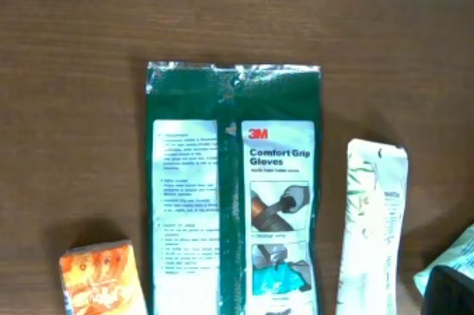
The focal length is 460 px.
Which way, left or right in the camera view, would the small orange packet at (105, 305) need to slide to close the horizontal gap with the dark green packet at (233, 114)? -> Right.
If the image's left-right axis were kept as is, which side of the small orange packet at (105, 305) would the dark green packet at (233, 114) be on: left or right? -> Right.
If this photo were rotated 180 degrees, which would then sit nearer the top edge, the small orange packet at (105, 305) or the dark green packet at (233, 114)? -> The small orange packet.
